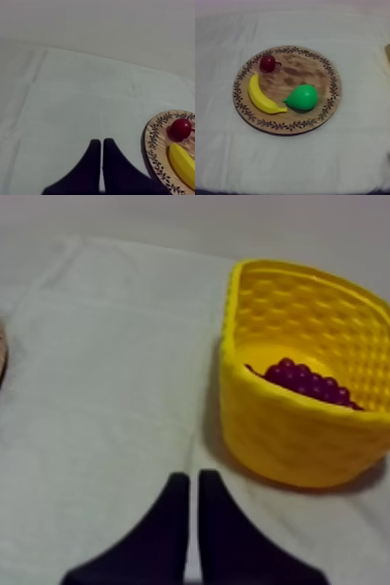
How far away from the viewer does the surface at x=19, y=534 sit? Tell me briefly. 0.258 meters.
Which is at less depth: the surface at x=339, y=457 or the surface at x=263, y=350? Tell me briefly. the surface at x=339, y=457
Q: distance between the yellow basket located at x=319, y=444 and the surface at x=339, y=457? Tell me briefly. About 0.025 meters apart.
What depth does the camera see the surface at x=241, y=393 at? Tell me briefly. That's 0.274 meters.
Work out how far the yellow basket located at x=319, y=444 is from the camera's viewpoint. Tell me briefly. Looks like 0.275 meters.
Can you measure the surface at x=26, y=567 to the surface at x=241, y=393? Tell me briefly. Looks like 0.193 meters.
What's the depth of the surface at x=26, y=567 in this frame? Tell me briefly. The camera is 0.241 meters from the surface at x=26, y=567.
